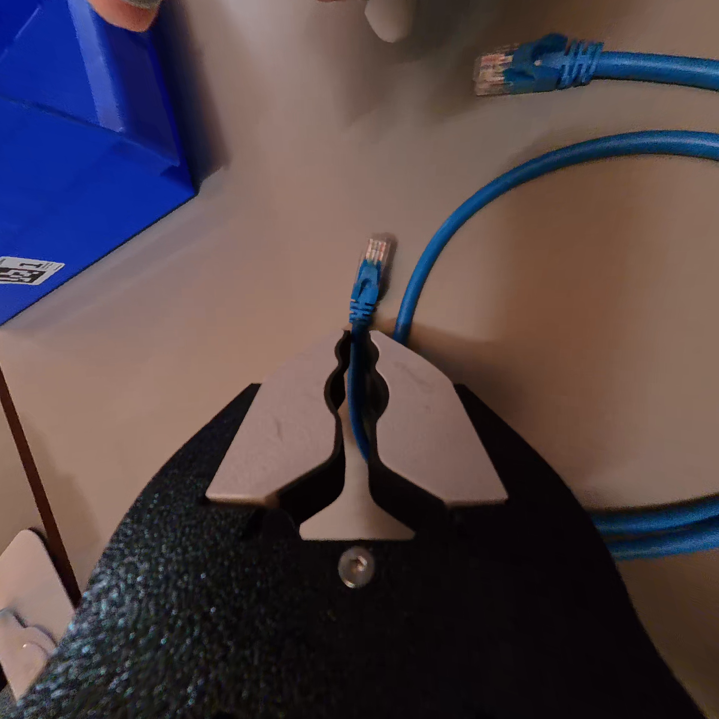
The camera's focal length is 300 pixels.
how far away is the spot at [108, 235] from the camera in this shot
Judging by eye, the spot at [108, 235] is 7.4 inches from the camera.
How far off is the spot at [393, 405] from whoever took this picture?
The estimated depth of the spot at [393, 405] from the camera is 3.4 inches.
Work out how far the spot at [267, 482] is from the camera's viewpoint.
The distance between the lens and the spot at [267, 482] is 2.6 inches.
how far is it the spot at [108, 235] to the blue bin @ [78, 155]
The spot at [108, 235] and the blue bin @ [78, 155] sit about 2.9 inches from each other.
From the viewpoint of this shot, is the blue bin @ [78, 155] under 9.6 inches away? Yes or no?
yes
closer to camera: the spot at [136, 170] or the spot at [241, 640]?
Looking at the spot at [136, 170] and the spot at [241, 640], what sits nearer the lens is the spot at [241, 640].
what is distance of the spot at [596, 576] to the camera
The spot at [596, 576] lies at roughly 2.0 inches from the camera.
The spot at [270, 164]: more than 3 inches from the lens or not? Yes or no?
yes
